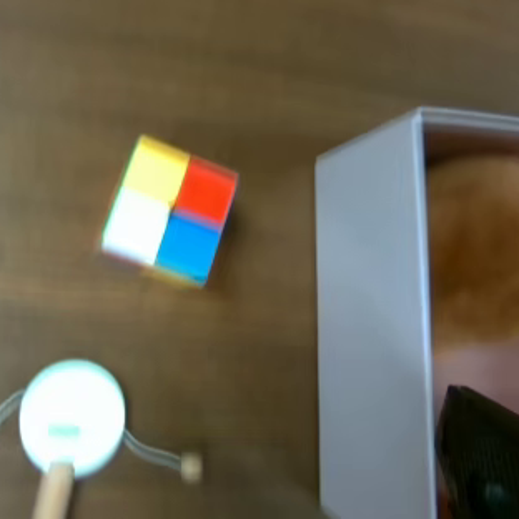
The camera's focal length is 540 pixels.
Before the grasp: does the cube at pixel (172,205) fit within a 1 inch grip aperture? nope
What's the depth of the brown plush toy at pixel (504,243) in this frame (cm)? 24.5 centimeters
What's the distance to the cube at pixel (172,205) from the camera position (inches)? 9.4 inches
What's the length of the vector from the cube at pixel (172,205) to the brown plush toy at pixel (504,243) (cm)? 15.3 centimeters
